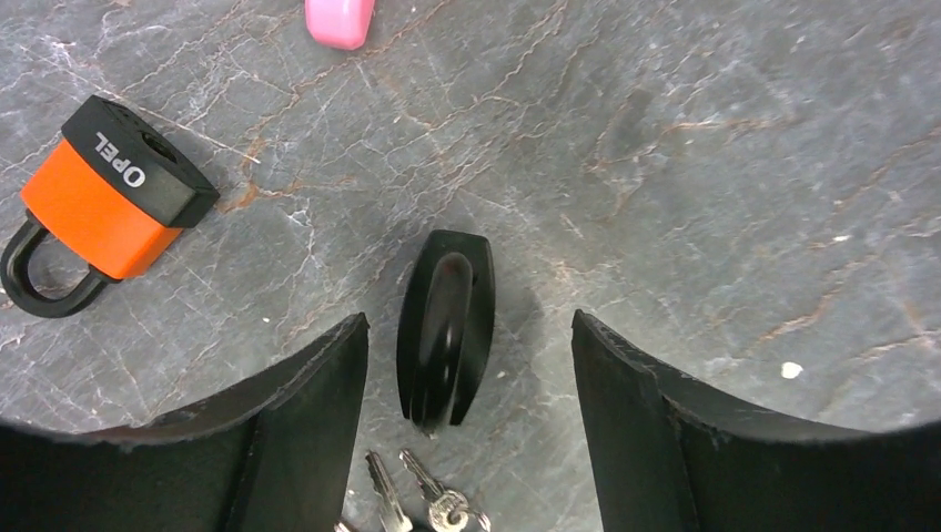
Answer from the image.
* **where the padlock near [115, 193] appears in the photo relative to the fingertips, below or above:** above
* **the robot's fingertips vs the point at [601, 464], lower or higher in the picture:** higher
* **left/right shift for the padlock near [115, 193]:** 111 mm left
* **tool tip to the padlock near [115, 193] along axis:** 32 mm
